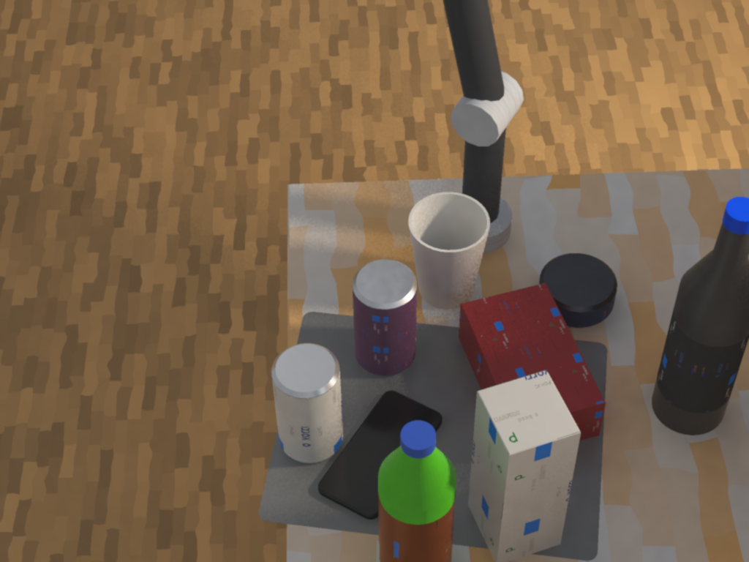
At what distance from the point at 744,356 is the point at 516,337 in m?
0.26

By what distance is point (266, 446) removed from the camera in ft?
7.43

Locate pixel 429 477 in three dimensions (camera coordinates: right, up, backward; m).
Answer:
(0.047, -0.168, -1.197)

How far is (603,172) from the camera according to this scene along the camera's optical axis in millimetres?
2653

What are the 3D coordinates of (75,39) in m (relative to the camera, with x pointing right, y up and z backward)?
(-0.624, 0.505, -2.919)

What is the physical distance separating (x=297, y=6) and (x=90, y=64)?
455 millimetres

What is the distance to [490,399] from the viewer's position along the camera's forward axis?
123.3 centimetres

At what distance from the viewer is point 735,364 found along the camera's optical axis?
1360mm

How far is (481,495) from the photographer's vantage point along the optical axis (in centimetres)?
132.5

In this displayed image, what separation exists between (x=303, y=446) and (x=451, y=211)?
0.32 meters

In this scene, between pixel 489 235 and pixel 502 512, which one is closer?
pixel 502 512

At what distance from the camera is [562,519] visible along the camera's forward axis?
52.01 inches

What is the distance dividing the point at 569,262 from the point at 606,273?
4.2 cm

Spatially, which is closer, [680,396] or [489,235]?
[680,396]

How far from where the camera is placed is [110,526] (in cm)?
217.2

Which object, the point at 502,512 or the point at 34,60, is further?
the point at 34,60

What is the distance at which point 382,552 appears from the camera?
1305mm
